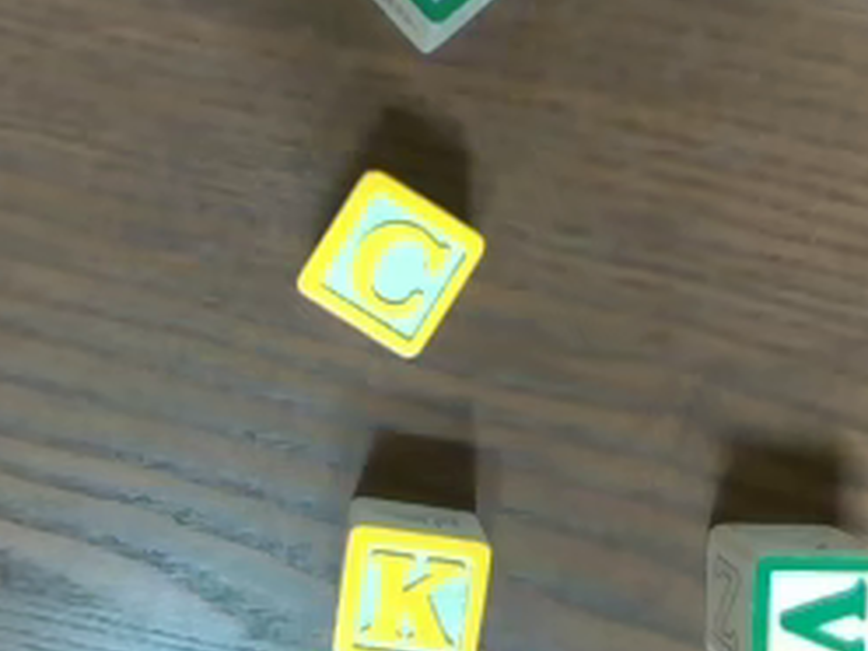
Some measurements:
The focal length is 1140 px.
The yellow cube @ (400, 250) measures 3.0 centimeters across.
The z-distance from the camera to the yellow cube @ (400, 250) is 23.5 centimeters.
